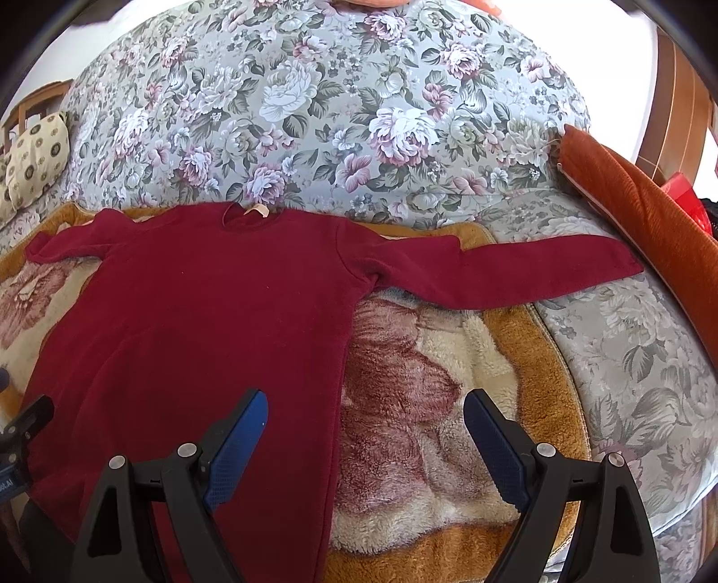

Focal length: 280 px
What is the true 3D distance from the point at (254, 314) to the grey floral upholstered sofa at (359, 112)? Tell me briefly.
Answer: 386 millimeters
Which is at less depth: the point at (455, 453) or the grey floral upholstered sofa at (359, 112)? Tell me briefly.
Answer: Looks like the point at (455, 453).
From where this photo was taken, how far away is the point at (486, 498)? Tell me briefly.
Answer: It's roughly 156 millimeters from the lens.
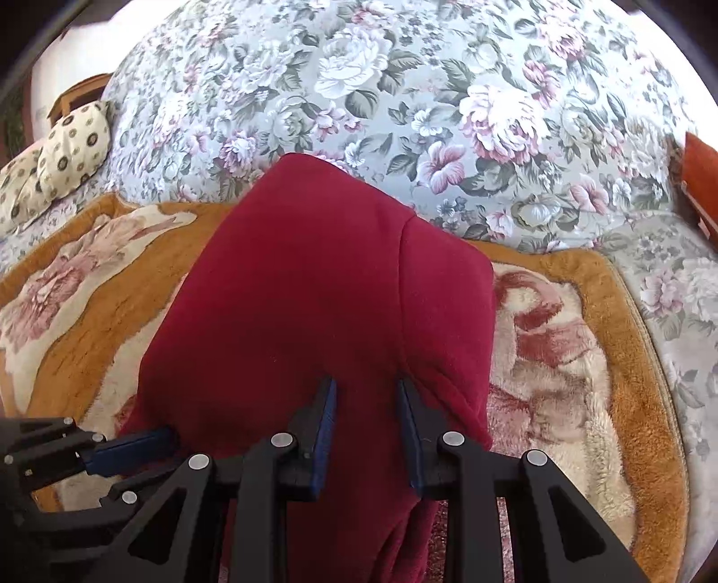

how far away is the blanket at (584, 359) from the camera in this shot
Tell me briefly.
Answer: About 167 millimeters.
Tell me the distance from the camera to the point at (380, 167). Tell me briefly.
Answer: 307 millimeters, roughly.
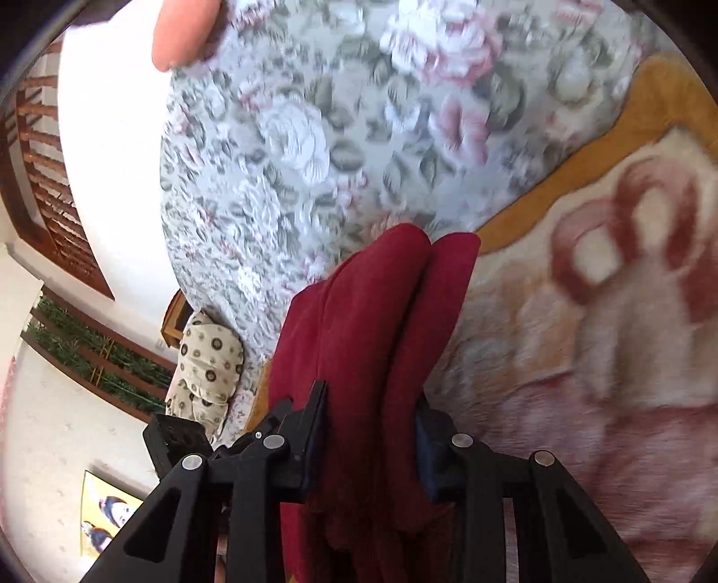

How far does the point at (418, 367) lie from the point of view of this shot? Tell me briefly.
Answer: That's 116 millimeters.
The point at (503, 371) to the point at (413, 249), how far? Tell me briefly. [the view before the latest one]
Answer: Around 101 millimeters.
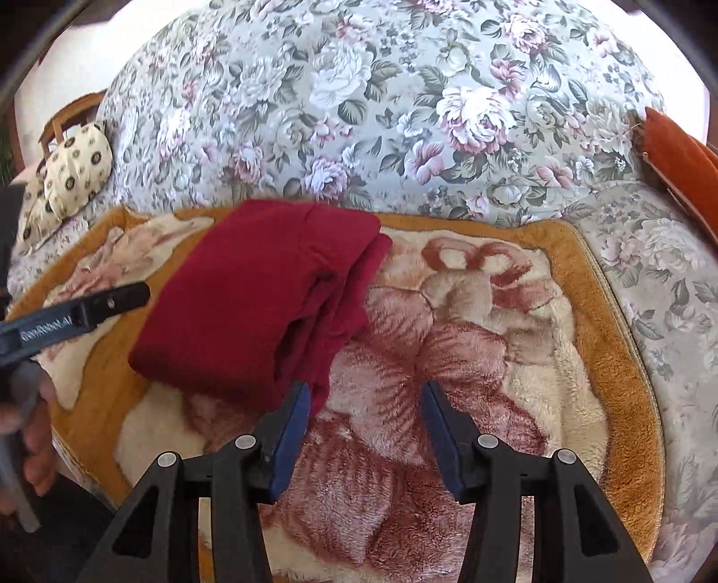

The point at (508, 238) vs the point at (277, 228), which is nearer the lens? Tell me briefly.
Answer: The closer one is the point at (277, 228).
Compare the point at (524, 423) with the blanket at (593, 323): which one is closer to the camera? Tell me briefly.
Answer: The closer one is the point at (524, 423).
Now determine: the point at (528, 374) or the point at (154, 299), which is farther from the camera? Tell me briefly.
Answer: Looks like the point at (154, 299).
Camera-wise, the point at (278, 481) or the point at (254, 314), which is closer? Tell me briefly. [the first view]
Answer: The closer one is the point at (278, 481).
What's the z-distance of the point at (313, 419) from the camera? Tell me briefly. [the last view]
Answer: Roughly 180 millimeters from the viewpoint.
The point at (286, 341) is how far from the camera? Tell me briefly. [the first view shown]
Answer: Close to 223 millimeters.
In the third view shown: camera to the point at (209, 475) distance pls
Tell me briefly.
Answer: It's about 65 millimeters away.
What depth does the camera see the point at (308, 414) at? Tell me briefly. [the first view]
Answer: Estimated at 181 millimeters.
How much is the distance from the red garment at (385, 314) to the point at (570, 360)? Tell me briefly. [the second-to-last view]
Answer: About 106 millimeters apart.
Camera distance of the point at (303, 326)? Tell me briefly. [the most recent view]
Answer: It's about 193 millimeters away.
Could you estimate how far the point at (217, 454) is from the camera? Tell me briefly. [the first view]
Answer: It's roughly 67 millimeters from the lens.
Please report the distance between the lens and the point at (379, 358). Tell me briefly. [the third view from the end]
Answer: The point at (379, 358) sits about 121 millimeters away.
